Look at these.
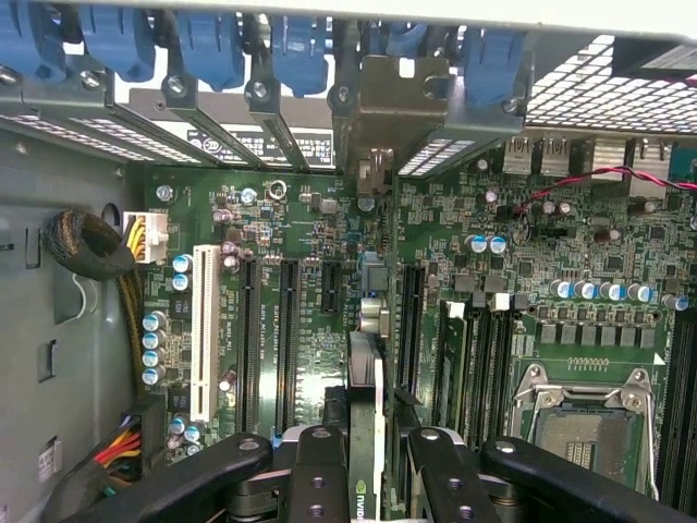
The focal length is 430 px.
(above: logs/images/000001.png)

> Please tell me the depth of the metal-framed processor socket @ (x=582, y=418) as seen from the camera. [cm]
roughly 22.4 centimetres
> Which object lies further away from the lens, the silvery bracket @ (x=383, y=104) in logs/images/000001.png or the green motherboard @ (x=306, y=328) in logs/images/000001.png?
the green motherboard
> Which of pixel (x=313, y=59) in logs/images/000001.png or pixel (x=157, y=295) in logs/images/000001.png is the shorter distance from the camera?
pixel (x=313, y=59) in logs/images/000001.png
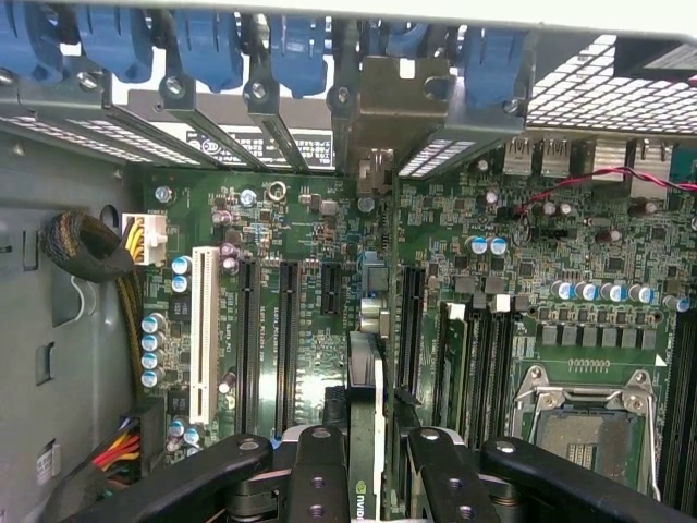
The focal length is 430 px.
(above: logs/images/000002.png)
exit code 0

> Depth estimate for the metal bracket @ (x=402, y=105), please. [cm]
roughly 9.8 centimetres
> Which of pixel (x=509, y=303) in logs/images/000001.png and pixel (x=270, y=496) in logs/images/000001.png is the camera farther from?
pixel (x=509, y=303) in logs/images/000001.png
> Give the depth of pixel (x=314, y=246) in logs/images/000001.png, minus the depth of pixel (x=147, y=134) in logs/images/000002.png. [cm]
7.9 centimetres
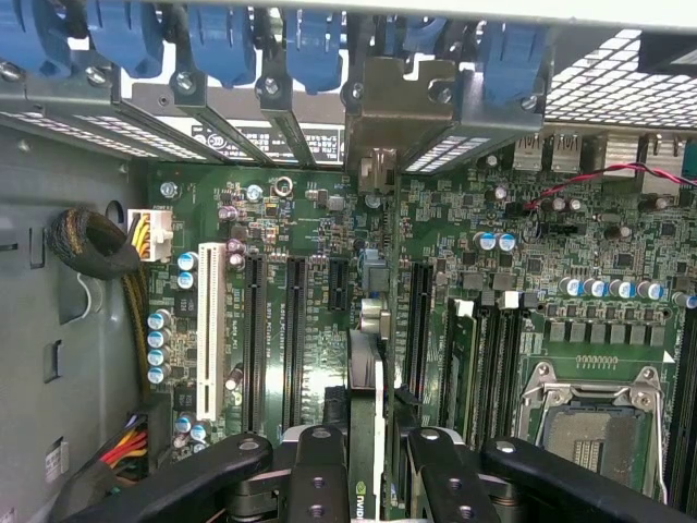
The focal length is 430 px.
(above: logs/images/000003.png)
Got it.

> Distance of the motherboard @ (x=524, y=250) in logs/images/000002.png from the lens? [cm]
roughly 21.6 centimetres
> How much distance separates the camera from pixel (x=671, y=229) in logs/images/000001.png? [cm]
roughly 21.8 centimetres
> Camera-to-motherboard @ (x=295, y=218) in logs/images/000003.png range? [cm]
roughly 21.1 centimetres
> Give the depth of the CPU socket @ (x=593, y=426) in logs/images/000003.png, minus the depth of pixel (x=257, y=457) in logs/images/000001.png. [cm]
13.1 centimetres
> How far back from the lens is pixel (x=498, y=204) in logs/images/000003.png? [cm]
roughly 21.2 centimetres
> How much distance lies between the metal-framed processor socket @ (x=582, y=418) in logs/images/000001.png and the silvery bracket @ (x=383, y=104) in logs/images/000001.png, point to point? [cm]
roughly 20.5 centimetres
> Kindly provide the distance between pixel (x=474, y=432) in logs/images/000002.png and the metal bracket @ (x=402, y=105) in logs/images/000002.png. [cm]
roughly 18.3 centimetres
